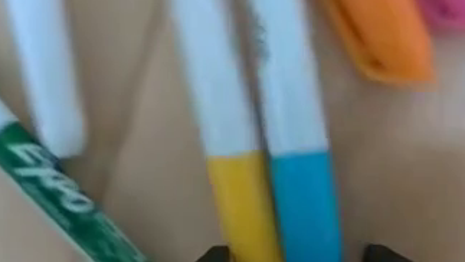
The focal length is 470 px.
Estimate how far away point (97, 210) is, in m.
0.11
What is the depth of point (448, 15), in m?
0.09
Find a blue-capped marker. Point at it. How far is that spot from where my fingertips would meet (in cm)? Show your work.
Where the fingertips would meet: pixel (298, 260), depth ≈ 10.9 cm
Blue-capped marker: pixel (288, 79), depth ≈ 9.1 cm
Ahead = object depth − fingertip depth = 9.1 − 10.9 = -1.8 cm
Right of the fingertips ≈ -0.4 cm
Down from the fingertips ≈ -3.8 cm
Total distance = √(ahead² + right² + down²) = √((-1.8)² + (-0.4)² + (-3.8)²) = 4.2 cm
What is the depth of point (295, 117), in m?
0.09
